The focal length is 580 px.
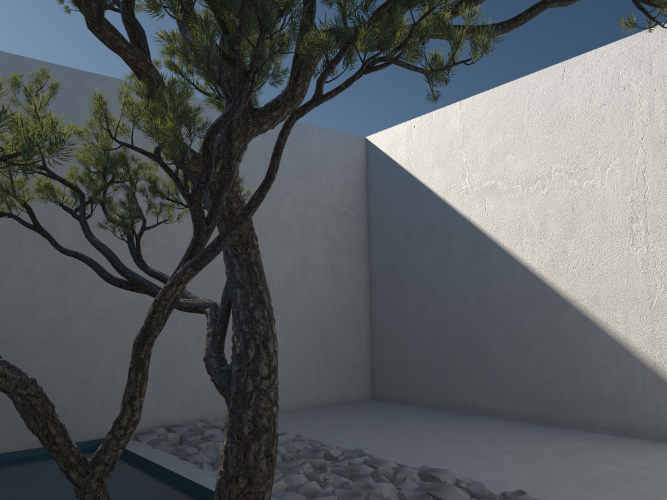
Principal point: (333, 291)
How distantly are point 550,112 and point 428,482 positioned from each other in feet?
10.1

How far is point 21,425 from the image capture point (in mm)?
3950

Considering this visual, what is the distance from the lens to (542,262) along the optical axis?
176 inches

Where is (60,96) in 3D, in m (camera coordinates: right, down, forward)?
(-1.99, -1.43, 4.21)

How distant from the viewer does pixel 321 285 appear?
18.5 feet

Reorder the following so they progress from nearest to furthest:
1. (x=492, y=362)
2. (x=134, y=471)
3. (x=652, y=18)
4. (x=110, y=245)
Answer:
(x=652, y=18) < (x=134, y=471) < (x=110, y=245) < (x=492, y=362)

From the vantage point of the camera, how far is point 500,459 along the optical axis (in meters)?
3.41

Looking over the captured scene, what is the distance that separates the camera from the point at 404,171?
5646 millimetres

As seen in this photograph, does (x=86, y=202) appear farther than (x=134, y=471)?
No

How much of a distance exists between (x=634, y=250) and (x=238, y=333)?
10.6ft

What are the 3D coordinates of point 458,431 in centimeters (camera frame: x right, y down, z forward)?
(92, 103, 425)

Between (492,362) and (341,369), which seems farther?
(341,369)

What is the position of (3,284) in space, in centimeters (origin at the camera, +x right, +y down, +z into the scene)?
(-225, -5, 392)

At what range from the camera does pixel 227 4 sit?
43.0 inches

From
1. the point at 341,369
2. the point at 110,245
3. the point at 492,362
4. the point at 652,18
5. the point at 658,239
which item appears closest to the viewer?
the point at 652,18

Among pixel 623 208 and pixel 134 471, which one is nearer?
pixel 134 471

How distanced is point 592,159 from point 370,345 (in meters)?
2.80

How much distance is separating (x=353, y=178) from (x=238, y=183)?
4.27m

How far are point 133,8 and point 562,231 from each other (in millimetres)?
3652

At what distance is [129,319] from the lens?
4.45 meters

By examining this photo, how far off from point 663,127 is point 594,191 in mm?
585

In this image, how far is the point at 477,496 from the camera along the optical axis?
2.70 metres

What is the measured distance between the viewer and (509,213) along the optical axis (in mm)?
4713
